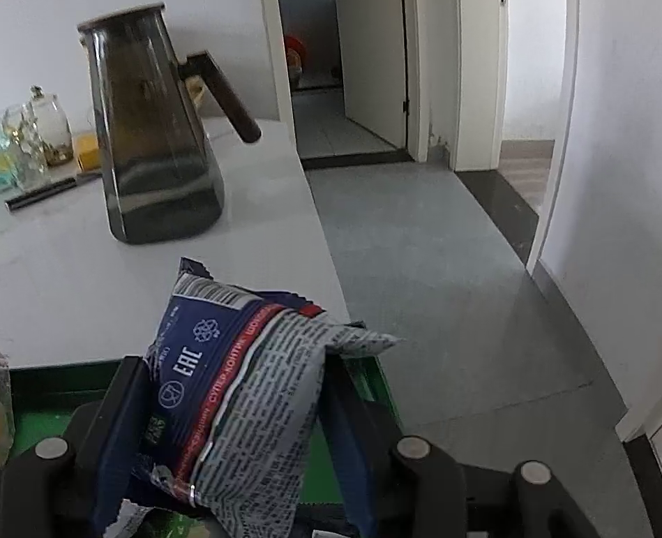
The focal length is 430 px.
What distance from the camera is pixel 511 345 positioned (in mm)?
1316

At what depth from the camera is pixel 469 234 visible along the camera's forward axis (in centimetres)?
179.2

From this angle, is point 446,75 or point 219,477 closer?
point 219,477

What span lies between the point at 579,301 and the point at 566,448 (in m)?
0.493

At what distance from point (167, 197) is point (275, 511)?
0.386 meters

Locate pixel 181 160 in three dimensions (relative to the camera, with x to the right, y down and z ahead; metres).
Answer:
(-0.151, -0.112, 0.408)

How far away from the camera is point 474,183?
7.044ft

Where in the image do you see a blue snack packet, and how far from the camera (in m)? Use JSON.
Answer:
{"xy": [243, 402], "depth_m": 0.092}

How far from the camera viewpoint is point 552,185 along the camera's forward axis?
4.442 ft

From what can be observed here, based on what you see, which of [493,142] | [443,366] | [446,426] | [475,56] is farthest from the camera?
[493,142]

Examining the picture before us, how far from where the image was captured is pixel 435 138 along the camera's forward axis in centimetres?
231.5

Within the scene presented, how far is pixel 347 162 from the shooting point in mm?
2333

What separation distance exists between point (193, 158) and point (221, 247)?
9.8cm

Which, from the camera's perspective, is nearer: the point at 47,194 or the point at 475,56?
the point at 47,194

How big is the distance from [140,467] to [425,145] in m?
2.428

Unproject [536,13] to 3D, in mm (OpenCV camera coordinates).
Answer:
(1200, -1313, 1825)

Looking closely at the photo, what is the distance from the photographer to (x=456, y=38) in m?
1.809

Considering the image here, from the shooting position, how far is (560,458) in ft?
3.241
